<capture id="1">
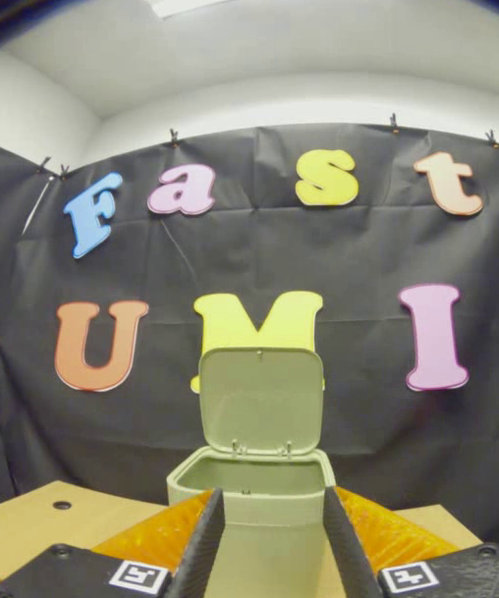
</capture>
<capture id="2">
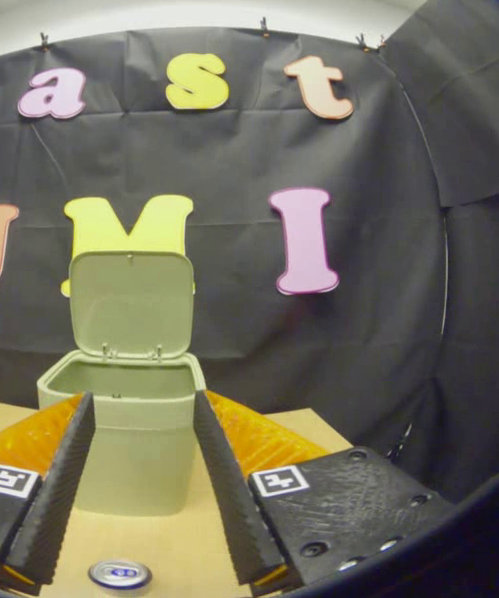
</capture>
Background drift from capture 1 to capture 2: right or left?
left

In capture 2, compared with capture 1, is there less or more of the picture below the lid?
more

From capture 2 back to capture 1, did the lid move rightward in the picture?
yes

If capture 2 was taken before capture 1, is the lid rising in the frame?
no

